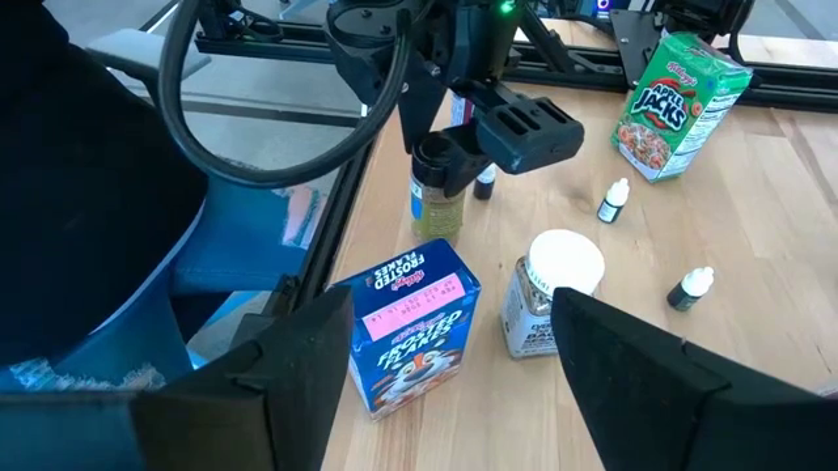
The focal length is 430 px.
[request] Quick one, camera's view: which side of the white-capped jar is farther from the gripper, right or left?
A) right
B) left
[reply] A
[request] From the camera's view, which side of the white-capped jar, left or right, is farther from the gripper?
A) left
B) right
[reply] B
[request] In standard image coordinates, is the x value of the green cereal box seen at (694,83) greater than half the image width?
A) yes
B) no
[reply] A
